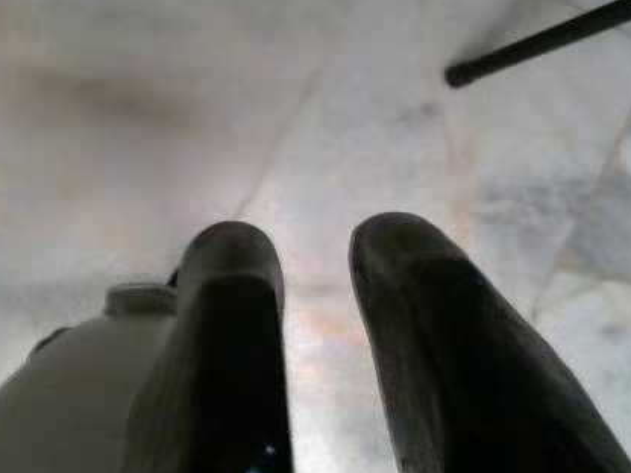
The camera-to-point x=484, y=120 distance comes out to 67 centimeters.
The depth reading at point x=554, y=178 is 69 centimeters.
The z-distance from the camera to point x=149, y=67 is 60 centimeters.
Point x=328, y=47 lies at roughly 63 centimeters from the camera.
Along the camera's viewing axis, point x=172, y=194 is 62 centimeters out.
